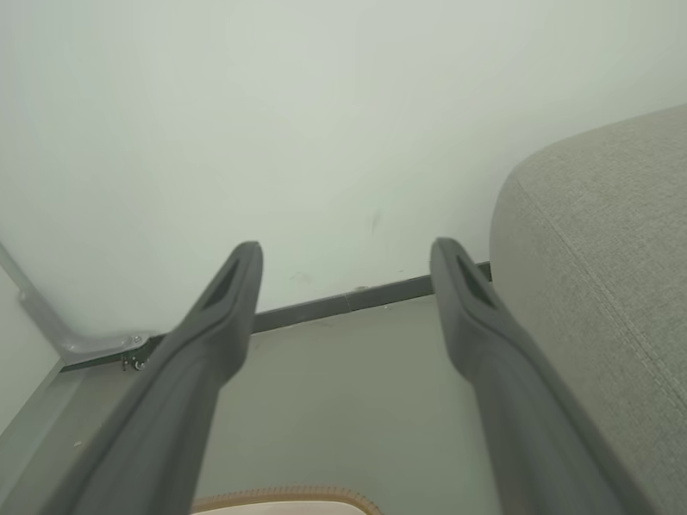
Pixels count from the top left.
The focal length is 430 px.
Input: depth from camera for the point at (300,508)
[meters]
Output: 0.453 meters
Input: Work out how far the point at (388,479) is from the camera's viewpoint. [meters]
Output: 0.600 meters
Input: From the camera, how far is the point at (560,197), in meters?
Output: 0.404 meters
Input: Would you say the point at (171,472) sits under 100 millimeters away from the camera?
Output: yes
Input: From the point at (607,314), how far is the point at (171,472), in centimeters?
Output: 31.4 centimeters
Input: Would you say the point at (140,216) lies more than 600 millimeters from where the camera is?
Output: yes
